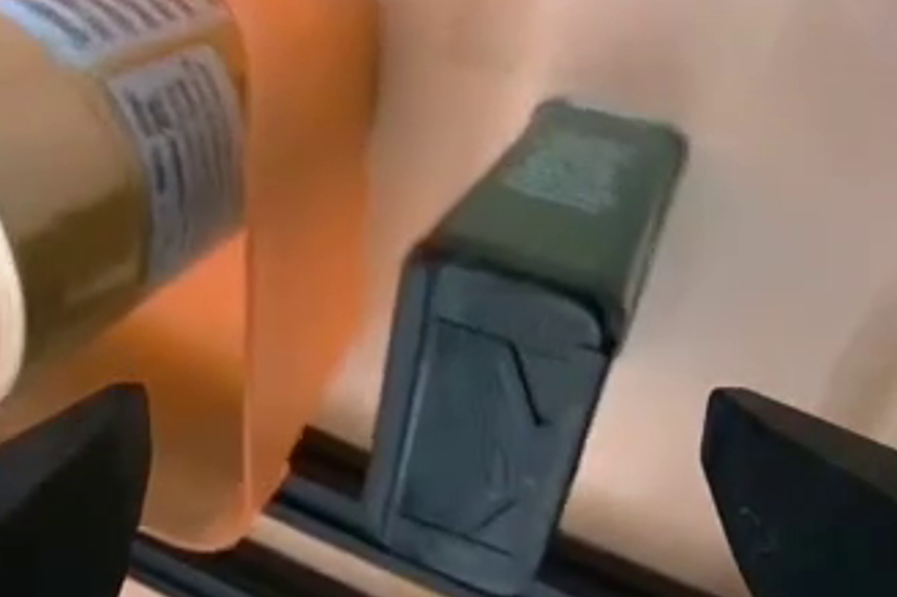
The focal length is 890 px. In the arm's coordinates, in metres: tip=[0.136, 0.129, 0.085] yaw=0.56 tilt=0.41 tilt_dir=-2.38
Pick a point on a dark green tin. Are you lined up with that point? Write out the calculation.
Dark green tin: pixel (524, 374)
Going straight down, the gripper lands at: (476, 369)
Gap right in the picture: about 0.006 m
Gap up in the picture: about 0.001 m
Picture right, in the arm's axes = (cos(yaw), sin(yaw)) = (cos(0.56), sin(0.56)) = (0.847, 0.531)
Picture up, in the arm's axes = (-sin(yaw), cos(yaw)) = (-0.531, 0.847)
Move = gap right * picture right + gap up * picture up = 0.006 * (0.847, 0.531) + 0.001 * (-0.531, 0.847) = (0.005, 0.004) m
New position = tip + move = (0.136, 0.129) + (0.005, 0.004) = (0.141, 0.133) m
Length of the move = sqrt(0.005^2 + 0.004^2) = 0.006 m
Lined up (within 0.02 m)? 0.006 < 0.02, so yes
